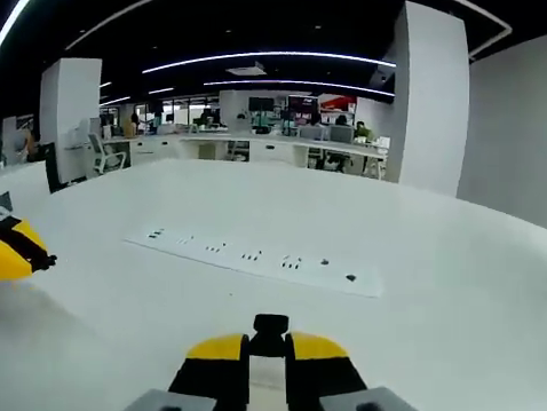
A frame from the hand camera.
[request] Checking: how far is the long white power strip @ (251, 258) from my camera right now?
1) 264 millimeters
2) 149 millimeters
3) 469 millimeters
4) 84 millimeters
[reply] 1
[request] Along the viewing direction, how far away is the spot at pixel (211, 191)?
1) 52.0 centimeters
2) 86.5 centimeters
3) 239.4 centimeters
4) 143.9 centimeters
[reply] 1
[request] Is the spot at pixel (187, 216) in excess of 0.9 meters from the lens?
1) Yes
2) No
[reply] 2
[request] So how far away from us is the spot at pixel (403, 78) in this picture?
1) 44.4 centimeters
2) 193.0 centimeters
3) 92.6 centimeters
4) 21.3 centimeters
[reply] 2
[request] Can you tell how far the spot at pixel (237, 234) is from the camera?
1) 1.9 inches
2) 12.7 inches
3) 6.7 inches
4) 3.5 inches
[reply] 2
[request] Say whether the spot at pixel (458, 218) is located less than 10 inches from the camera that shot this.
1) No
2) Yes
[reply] 1
